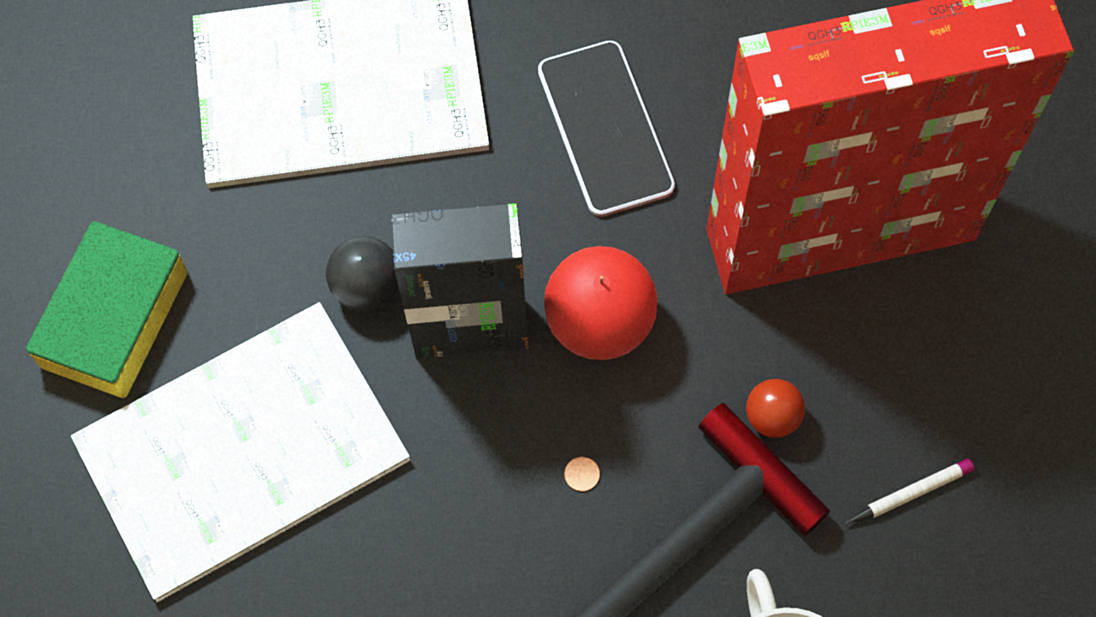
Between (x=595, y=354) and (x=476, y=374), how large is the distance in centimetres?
9.8

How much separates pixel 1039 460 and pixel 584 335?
0.349 m

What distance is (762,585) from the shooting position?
1.161m

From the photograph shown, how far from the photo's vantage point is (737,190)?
119.3cm

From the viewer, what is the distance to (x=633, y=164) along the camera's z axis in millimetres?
1363

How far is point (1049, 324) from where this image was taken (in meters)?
1.317

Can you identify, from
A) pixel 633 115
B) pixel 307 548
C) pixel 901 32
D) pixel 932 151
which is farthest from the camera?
pixel 633 115

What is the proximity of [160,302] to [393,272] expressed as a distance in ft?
0.585

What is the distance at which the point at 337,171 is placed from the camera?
4.506ft

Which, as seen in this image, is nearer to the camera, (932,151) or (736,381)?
(932,151)

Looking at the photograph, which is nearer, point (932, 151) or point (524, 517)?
point (932, 151)

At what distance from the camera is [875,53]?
42.45 inches

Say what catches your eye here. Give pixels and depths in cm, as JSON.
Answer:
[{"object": "box", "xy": [876, 134], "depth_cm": 112.5}, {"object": "phone", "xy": [605, 128], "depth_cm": 137.5}]

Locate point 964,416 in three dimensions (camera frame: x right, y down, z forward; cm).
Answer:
(31.0, 8.0, 129.0)

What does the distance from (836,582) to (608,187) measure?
0.350 m

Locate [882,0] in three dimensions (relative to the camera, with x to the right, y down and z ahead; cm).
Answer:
(27.5, -25.3, 142.6)

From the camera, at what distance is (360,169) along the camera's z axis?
137.4cm

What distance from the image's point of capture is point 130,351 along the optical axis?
128.0 centimetres
